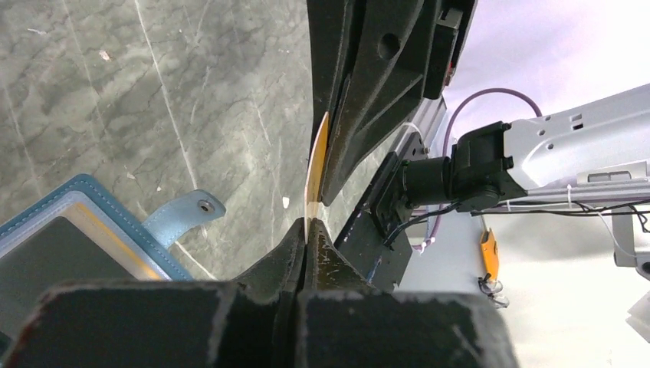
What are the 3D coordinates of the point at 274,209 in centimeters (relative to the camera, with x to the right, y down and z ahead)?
(-4.1, 1.9, 27.2)

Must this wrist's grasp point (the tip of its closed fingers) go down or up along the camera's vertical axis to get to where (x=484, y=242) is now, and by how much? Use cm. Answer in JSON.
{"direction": "down", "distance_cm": 11.6}

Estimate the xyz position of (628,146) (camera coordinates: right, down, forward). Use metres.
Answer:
(0.263, -0.034, 0.282)

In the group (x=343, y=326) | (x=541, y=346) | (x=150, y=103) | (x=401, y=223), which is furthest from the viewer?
(x=541, y=346)

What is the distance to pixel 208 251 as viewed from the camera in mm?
221

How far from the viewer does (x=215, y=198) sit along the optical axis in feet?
0.709

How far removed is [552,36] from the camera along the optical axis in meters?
0.518

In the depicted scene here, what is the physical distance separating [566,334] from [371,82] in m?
1.290

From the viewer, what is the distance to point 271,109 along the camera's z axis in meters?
0.283

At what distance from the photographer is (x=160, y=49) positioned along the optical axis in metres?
0.210

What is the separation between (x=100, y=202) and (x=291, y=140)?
0.163m

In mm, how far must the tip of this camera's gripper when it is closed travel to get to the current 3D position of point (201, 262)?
105

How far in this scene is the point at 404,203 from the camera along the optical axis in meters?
0.436

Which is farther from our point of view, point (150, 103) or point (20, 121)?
point (150, 103)

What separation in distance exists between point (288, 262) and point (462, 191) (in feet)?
1.110

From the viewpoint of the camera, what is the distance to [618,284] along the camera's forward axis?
2.884 feet

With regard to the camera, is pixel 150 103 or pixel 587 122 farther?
pixel 587 122

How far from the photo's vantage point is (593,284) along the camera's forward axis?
0.909m

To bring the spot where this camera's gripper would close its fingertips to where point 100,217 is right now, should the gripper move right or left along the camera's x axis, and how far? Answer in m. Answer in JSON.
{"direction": "left", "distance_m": 0.106}

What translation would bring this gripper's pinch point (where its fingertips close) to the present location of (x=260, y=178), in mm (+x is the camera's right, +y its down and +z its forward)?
(-44, -24, 116)

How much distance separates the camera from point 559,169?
1.057 ft

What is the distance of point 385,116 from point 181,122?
0.434 ft

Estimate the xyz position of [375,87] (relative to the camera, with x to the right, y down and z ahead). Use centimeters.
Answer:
(2.1, -4.0, 13.4)

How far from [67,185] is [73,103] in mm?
43

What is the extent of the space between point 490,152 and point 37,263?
0.383 meters

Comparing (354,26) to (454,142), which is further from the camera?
(454,142)

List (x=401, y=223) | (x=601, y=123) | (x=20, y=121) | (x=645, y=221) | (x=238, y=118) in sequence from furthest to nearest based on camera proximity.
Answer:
(x=645, y=221)
(x=401, y=223)
(x=601, y=123)
(x=238, y=118)
(x=20, y=121)
